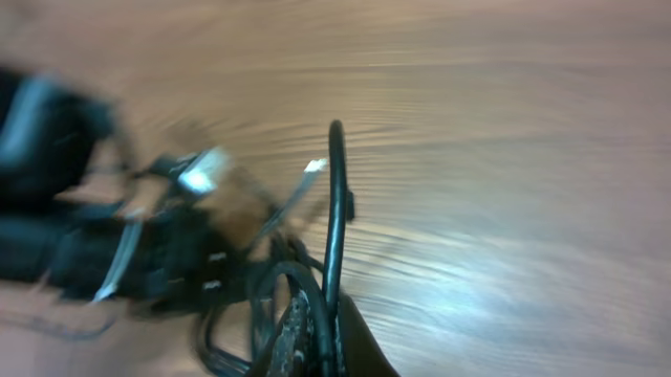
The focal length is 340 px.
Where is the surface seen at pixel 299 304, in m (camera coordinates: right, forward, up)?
(-0.008, 0.083, -0.029)

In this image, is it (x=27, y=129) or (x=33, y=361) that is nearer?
(x=27, y=129)

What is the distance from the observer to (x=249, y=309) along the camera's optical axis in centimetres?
34.4

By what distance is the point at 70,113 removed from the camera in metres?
0.18

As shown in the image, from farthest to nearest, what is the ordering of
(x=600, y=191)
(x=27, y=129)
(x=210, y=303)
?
(x=600, y=191), (x=210, y=303), (x=27, y=129)

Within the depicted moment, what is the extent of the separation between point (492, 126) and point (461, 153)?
0.152 feet

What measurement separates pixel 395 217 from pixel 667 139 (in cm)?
26.0

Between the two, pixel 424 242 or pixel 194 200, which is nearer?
pixel 194 200

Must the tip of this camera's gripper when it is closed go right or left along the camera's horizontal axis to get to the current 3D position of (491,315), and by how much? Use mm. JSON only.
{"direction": "right", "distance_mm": 136}

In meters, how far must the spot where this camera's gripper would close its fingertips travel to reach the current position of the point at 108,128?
0.18

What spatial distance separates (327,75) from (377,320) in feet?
1.02

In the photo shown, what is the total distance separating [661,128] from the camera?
31.9 centimetres

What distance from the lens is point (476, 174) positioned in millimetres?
345

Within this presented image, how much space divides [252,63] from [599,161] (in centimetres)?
44.5

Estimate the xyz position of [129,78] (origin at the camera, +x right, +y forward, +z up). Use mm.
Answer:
(-340, 565, 183)

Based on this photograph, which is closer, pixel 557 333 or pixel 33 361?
pixel 557 333

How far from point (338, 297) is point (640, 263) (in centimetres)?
31.8

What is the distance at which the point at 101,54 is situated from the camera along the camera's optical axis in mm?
618

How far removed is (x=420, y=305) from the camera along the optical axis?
1.006 feet

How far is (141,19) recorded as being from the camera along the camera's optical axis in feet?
2.09

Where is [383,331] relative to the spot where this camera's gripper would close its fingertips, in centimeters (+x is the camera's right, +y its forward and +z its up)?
(4.6, 21.0, -9.5)

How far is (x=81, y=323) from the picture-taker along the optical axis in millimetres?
386

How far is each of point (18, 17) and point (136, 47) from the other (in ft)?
1.27

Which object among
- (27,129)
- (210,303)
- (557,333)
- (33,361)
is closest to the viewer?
(27,129)

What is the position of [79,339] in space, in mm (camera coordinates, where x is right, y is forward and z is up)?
(-284, 378, -172)

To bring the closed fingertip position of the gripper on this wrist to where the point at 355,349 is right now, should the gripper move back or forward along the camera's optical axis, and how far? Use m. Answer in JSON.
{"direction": "back", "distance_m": 0.031}

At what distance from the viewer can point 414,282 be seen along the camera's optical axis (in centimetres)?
31.6
